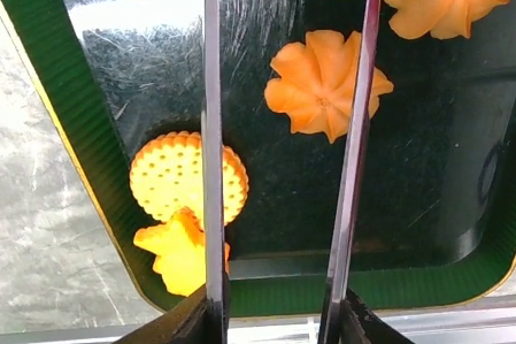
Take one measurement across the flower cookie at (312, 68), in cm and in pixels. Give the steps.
True span ≈ 3.7 cm
Endpoints: (303, 133), (318, 31)
Apparent span = sqrt((318 - 303)^2 + (133 - 31)^2) = 103 px
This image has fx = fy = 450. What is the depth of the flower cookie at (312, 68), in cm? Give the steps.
Distance from the camera = focal length * true span / apparent span = 450 * 3.7 / 103 = 16.2 cm
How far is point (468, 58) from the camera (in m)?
0.163
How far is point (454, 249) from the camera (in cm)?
23.2
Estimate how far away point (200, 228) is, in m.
0.200
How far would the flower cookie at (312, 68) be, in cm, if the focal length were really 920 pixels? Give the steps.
Distance from the camera = focal length * true span / apparent span = 920 * 3.7 / 103 = 33.0 cm
